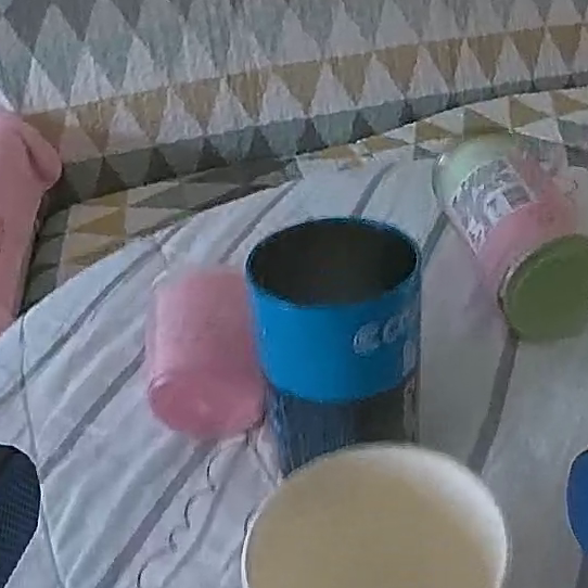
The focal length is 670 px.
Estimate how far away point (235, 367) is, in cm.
29.3
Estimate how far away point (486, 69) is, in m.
1.353
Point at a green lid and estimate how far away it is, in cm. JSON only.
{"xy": [545, 297], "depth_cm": 31.8}
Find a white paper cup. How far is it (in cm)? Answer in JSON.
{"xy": [376, 558], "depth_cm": 17.2}
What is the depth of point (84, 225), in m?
1.184
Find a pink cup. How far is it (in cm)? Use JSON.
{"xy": [202, 361], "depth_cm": 29.1}
